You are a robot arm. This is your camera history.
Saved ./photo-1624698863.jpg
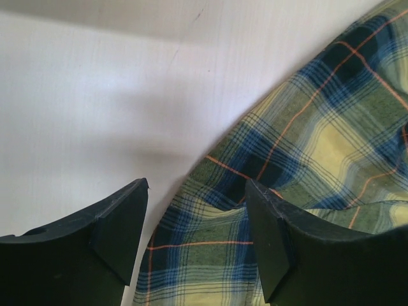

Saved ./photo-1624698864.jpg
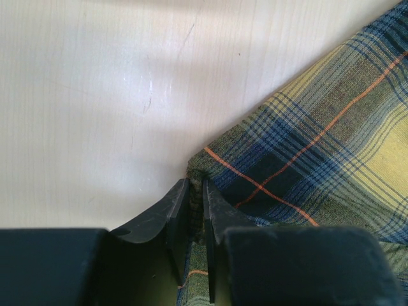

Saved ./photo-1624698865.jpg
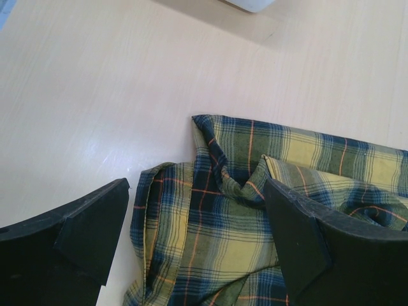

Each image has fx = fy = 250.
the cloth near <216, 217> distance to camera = 26.8 cm
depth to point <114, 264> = 25.2 cm
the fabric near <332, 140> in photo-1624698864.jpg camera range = 14.3 cm
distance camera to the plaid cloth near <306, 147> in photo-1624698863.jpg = 20.4 cm
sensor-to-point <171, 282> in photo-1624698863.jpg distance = 20.2 cm
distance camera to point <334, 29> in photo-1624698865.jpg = 37.2 cm
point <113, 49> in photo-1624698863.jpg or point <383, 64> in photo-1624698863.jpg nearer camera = point <113, 49> in photo-1624698863.jpg
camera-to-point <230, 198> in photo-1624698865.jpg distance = 27.3 cm
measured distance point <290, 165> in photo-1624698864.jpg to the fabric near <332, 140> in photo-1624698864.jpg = 2.8 cm
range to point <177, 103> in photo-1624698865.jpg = 29.4 cm
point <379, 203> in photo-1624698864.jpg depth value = 15.0 cm
